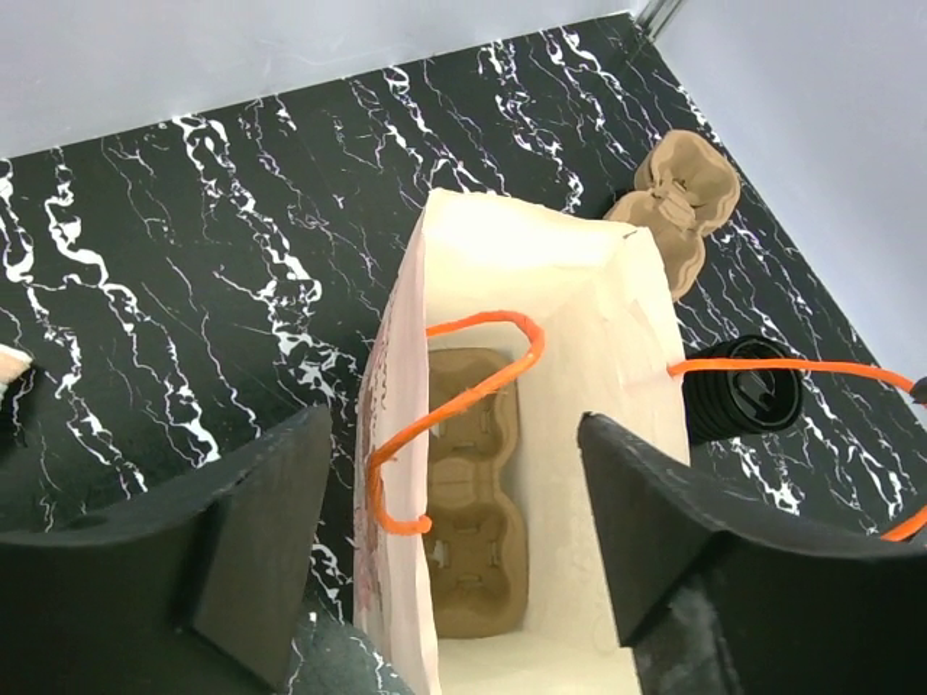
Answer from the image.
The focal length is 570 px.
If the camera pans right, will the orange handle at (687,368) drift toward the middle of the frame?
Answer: Yes.
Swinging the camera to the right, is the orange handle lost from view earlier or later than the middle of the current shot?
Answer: Later.
